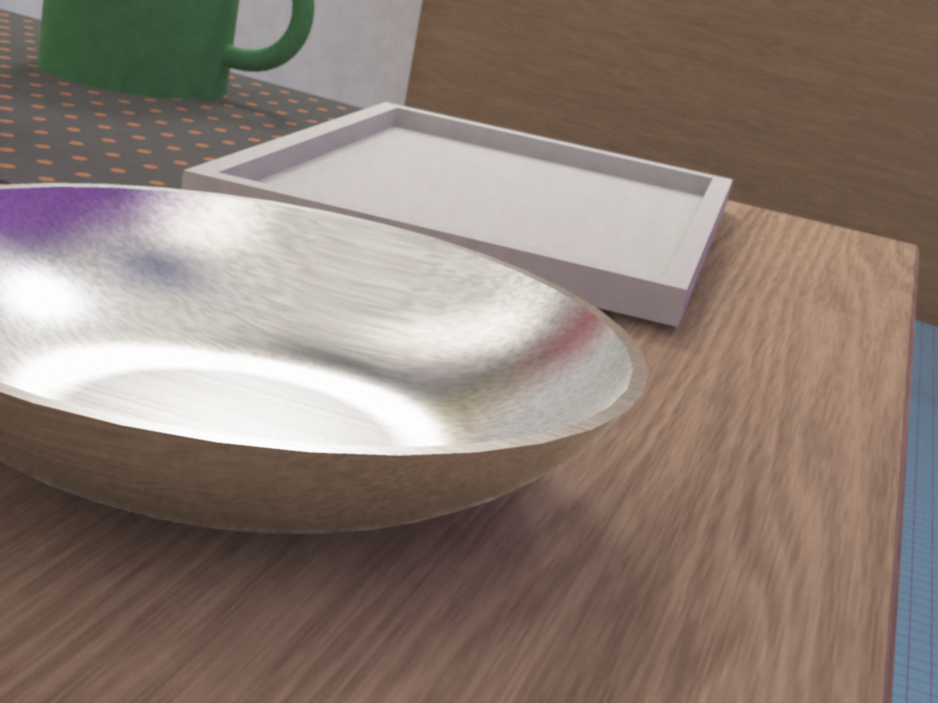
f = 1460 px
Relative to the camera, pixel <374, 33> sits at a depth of 467 centimeters.
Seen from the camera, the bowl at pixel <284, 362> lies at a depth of 33 centimeters.
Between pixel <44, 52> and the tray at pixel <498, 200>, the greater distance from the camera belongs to pixel <44, 52>.
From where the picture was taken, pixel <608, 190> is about 60 centimeters away.
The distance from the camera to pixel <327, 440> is 29 centimeters.
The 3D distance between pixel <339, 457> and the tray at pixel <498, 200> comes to 34 centimeters.
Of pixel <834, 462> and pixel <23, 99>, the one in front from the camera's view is pixel <834, 462>.
